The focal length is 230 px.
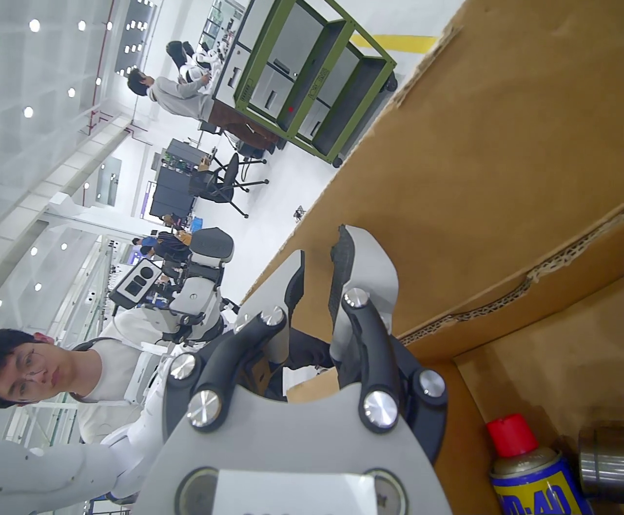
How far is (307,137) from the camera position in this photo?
1.646 metres

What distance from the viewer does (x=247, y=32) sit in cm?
120.5

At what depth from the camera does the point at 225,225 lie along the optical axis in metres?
3.467

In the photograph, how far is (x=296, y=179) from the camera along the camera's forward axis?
2.084 meters

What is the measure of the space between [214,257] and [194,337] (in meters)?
0.099

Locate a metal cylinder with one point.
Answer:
(601, 459)

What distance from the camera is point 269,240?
2234mm

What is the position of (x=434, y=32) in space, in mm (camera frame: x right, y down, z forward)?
(693, -1130, 1115)

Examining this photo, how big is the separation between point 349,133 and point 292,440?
1.488m

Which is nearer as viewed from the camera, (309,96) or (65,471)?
(65,471)

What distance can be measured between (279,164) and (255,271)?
3.757 ft

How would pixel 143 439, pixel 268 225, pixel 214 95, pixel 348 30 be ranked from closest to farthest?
pixel 143 439
pixel 348 30
pixel 214 95
pixel 268 225

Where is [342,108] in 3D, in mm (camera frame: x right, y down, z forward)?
(246, -865, 1408)

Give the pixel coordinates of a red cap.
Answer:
[513,436]

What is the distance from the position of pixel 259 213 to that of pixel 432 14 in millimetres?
2065

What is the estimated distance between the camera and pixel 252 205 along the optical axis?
9.181ft

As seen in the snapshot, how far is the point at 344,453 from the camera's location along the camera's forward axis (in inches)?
2.23

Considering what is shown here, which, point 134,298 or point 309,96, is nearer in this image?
point 134,298

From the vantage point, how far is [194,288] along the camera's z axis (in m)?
0.292
